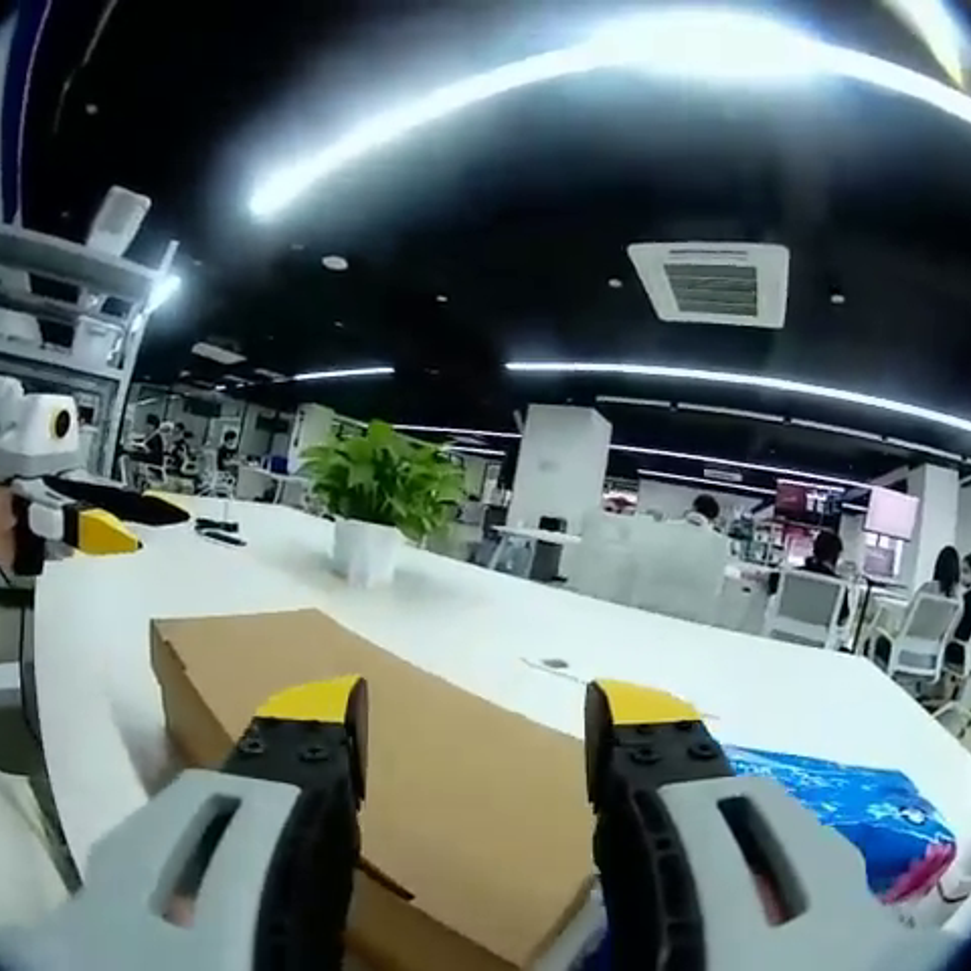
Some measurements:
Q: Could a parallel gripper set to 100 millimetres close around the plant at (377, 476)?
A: Nope
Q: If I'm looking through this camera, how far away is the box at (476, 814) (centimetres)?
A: Approx. 13.2 centimetres
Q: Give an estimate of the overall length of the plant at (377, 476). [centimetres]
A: Approx. 32.8 centimetres
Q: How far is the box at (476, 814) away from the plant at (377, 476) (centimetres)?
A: Approx. 71.1 centimetres
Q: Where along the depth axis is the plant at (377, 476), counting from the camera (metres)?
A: Approx. 0.804 metres
